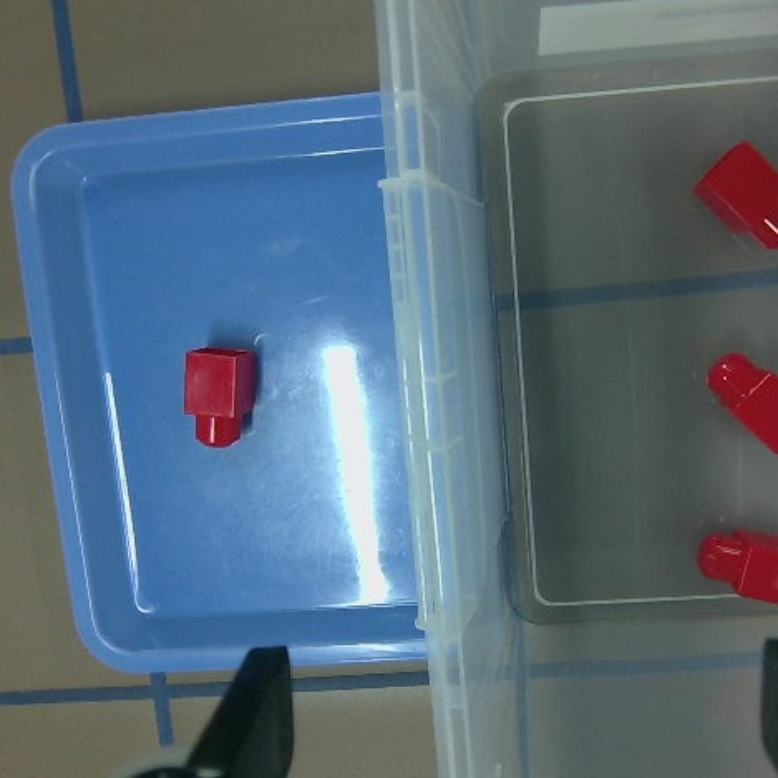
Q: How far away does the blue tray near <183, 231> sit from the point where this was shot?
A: It's roughly 18.6 inches from the lens.
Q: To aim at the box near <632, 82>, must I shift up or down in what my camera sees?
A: Shift up.
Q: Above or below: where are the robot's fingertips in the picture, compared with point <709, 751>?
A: The robot's fingertips appear above point <709, 751> in the picture.
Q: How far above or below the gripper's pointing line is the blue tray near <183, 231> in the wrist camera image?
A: Around 4.6 inches up, I think.
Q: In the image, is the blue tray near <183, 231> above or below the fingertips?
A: The blue tray near <183, 231> appears above the fingertips in the image.
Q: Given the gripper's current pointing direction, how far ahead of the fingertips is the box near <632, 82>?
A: Still 11.8 inches.
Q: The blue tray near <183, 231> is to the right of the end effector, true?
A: No
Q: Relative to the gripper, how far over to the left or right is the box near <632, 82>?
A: Something like 3.3 inches to the right.
